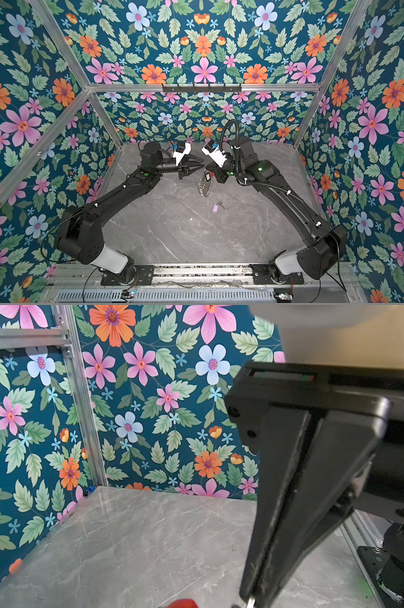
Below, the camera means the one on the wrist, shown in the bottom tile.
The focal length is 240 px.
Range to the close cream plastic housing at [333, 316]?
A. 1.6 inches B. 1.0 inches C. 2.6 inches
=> C
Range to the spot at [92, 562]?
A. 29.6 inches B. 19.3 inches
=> B
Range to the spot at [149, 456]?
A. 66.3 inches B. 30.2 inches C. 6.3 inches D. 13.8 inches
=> B
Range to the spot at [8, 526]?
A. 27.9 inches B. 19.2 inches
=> B
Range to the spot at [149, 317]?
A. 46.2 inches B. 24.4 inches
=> B
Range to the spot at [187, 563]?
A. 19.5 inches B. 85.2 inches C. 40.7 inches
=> A
